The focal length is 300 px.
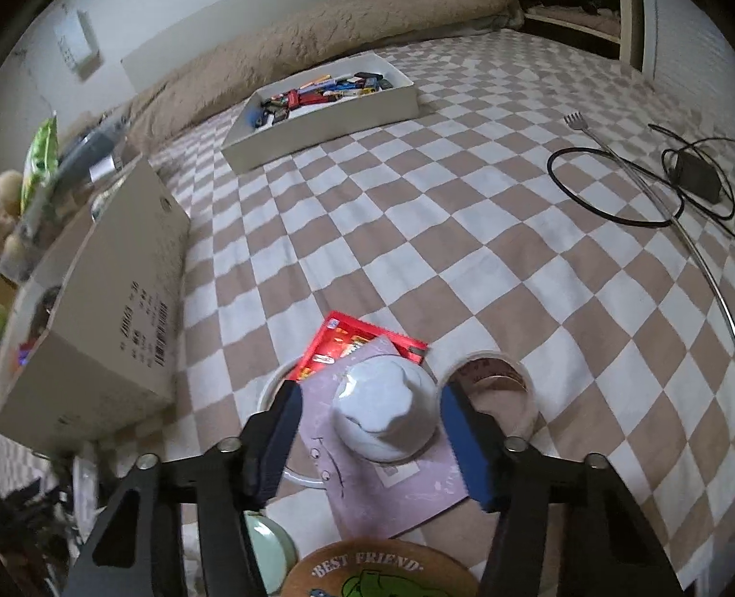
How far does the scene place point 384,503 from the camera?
0.11 meters

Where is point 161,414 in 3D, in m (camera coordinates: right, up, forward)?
(-0.159, -0.087, 0.176)

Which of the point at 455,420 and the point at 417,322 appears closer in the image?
the point at 455,420

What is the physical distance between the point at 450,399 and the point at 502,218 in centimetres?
15.4

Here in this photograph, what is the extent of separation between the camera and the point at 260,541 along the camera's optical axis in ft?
0.34

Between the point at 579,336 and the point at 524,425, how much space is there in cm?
6.2

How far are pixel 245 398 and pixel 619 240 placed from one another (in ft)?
0.94

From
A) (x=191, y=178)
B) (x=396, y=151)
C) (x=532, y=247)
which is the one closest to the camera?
(x=532, y=247)

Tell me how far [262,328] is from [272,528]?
0.13 m

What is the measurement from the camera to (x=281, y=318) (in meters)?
0.20

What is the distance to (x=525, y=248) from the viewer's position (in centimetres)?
17.9

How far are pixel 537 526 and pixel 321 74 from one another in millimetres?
697

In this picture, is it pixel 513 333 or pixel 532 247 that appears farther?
pixel 532 247

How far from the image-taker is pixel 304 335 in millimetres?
183

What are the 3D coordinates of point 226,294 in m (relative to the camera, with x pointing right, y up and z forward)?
(-0.115, 0.004, 0.224)

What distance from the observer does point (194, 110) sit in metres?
0.61

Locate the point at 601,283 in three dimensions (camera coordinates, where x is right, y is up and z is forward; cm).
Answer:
(15.1, 1.2, 14.8)

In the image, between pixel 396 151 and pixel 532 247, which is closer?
pixel 532 247

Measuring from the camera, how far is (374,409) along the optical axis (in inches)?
4.00

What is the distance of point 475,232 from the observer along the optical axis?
7.75 inches

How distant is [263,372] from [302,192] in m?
0.19

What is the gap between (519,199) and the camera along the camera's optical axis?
0.20 metres

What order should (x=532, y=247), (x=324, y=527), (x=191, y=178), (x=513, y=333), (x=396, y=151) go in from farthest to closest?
(x=191, y=178)
(x=396, y=151)
(x=532, y=247)
(x=513, y=333)
(x=324, y=527)
